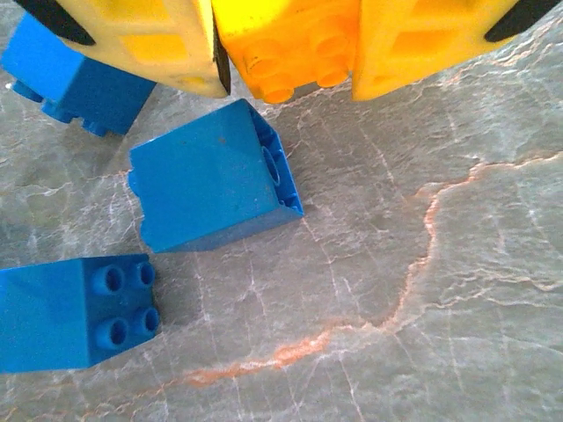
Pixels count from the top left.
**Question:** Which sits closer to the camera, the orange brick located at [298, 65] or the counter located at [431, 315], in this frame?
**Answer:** The orange brick.

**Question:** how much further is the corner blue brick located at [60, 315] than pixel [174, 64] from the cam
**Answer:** 31mm.

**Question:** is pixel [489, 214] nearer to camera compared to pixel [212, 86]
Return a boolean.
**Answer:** False

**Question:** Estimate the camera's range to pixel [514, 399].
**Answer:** 98mm.

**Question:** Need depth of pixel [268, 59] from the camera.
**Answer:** 77mm.

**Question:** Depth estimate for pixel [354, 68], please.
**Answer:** 73mm.

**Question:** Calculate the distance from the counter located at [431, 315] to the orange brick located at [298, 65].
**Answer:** 82mm.

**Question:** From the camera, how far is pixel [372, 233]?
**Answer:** 111mm.

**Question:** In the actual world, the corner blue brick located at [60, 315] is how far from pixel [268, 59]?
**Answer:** 93mm.

